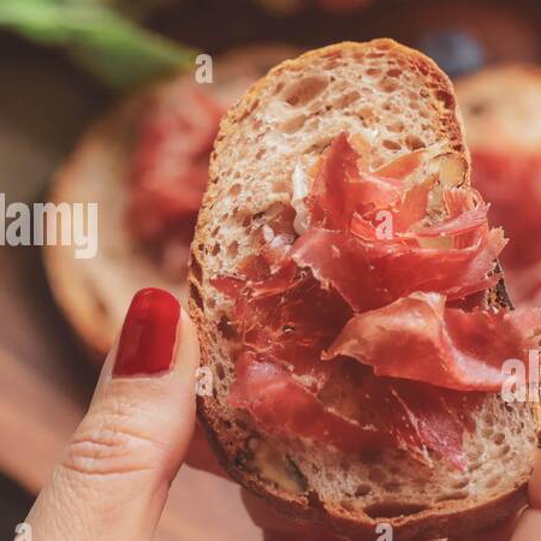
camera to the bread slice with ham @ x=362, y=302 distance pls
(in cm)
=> Roughly 38.4 centimeters.
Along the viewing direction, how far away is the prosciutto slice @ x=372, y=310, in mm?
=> Roughly 382 millimeters.
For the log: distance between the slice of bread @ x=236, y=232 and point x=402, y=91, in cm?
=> Roughly 4.2 centimeters.
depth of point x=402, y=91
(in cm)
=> Roughly 42.2 centimeters.
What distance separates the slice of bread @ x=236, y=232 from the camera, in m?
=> Roughly 0.410 meters.
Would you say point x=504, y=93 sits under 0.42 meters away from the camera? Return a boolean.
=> False
